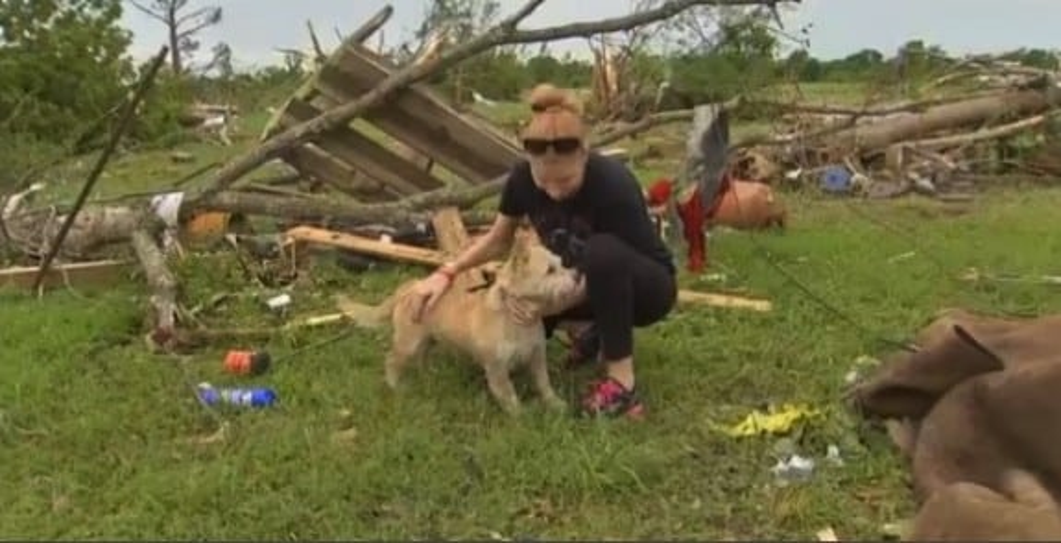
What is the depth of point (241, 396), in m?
5.14
